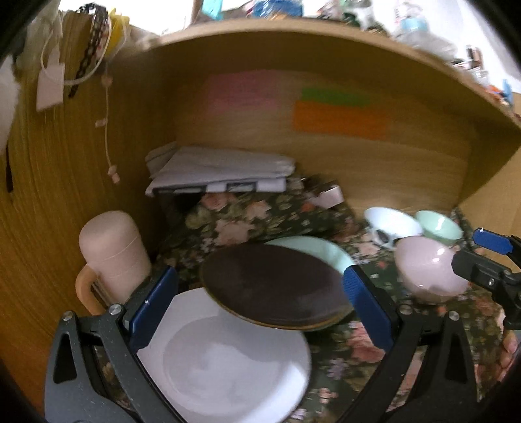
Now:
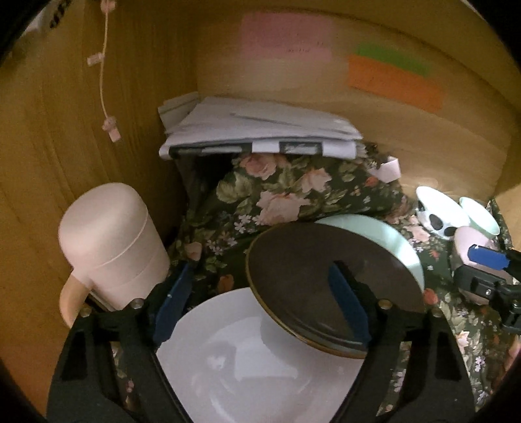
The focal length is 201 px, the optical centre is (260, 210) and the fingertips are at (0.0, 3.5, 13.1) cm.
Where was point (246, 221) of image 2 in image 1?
[209, 242]
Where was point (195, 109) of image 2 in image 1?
[172, 158]
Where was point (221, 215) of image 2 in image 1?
[190, 238]
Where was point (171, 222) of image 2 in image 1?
[155, 241]
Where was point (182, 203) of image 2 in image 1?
[164, 230]
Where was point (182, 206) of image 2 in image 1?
[164, 232]
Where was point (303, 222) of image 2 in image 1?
[251, 243]
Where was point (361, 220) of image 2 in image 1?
[306, 240]
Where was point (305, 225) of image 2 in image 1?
[254, 245]
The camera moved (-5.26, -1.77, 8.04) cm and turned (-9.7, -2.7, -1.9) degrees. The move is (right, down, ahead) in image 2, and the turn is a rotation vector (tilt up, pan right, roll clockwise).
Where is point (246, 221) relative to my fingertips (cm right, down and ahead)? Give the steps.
In image 1: (209, 242)
Lens distortion: too large to triangulate
Estimated depth ≈ 24.6 cm
Right of the camera = (x - centre x) * depth / focal length = (246 - 260) * 24.6 / 201 = -1.7 cm
Down from the camera = (y - centre y) * depth / focal length = (221 - 210) * 24.6 / 201 = 1.3 cm
Offset = (right, down, depth) - fingertips = (-1.7, 1.3, 24.6) - (0.0, 3.5, 13.1) = (-1.7, -2.2, 11.5) cm
Would the fingertips close on that exact spot? no
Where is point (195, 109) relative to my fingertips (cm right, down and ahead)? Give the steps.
In image 1: (172, 158)
Lens distortion: too large to triangulate
Estimated depth ≈ 24.1 cm
Right of the camera ≈ -9.0 cm
Down from the camera ≈ -13.8 cm
Offset = (right, down, depth) - fingertips = (-9.0, -13.8, 24.1) - (0.0, 3.5, 13.1) = (-9.0, -17.3, 11.0) cm
Would the fingertips close on that exact spot? no
